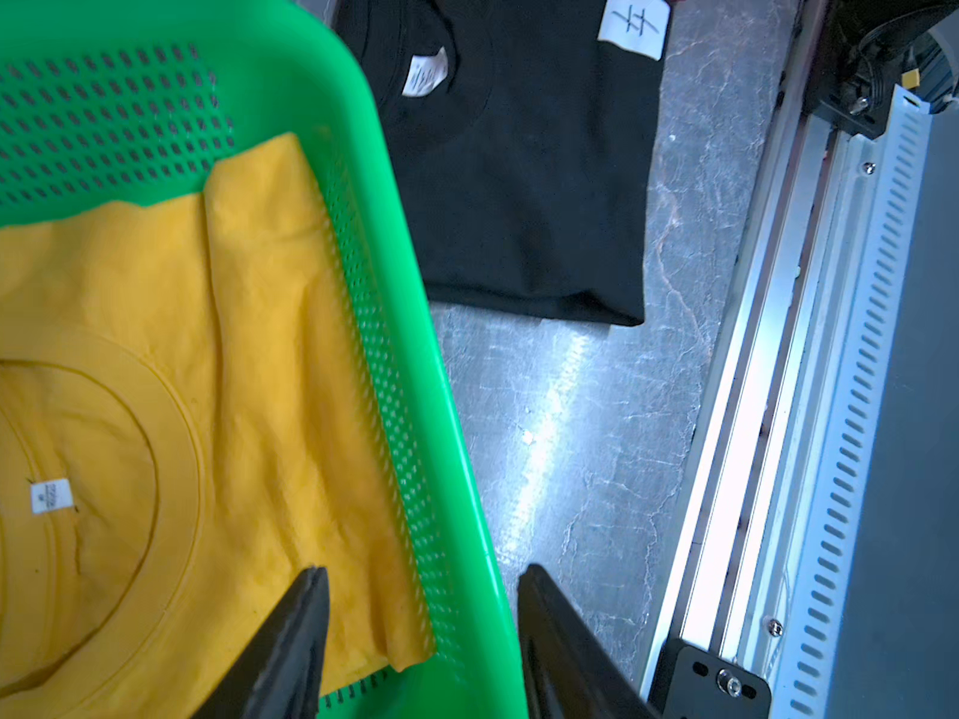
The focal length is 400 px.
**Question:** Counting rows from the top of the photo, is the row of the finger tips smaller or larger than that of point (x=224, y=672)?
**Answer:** The row number is smaller for the finger tips.

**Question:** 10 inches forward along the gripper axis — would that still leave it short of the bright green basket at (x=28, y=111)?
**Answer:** no

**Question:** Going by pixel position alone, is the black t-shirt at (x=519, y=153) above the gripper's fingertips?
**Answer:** Yes.

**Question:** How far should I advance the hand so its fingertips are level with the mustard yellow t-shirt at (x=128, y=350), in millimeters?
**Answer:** 142 millimeters or so.

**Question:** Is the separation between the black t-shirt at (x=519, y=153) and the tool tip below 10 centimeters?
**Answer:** no

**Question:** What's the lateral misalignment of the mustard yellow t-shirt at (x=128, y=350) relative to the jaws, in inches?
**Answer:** 6.5 inches to the left or so.

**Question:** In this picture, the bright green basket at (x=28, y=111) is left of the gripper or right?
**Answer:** Going by the photo, left.

